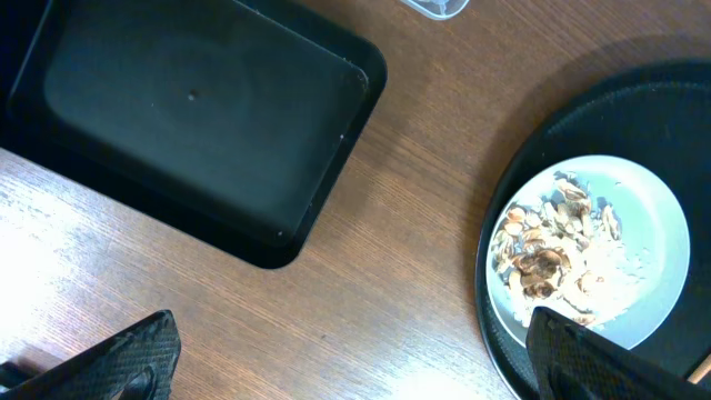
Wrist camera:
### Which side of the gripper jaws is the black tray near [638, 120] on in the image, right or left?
Right.

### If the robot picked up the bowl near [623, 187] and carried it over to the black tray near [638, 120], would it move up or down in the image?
Up.

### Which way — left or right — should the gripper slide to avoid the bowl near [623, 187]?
Left.

